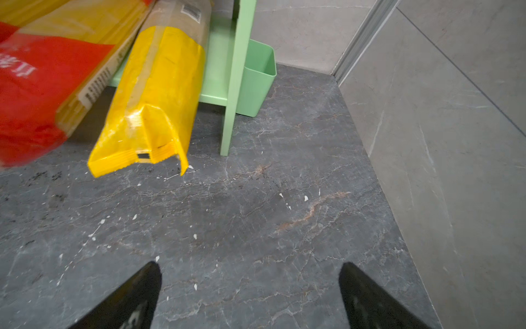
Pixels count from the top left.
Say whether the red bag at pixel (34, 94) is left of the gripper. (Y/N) Y.
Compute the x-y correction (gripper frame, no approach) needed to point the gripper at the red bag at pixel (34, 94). 15.8 centimeters to the left and 7.1 centimeters up.
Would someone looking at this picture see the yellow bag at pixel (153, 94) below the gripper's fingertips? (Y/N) N.
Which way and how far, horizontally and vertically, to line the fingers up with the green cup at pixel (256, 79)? 0.2 centimeters to the right and 6.8 centimeters up.
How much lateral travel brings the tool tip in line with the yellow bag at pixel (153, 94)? 7.9 centimeters to the left.
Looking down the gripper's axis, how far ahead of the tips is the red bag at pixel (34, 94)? Around 7.5 centimeters.
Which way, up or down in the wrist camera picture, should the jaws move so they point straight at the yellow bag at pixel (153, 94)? Up.
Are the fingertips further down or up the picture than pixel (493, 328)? Up.
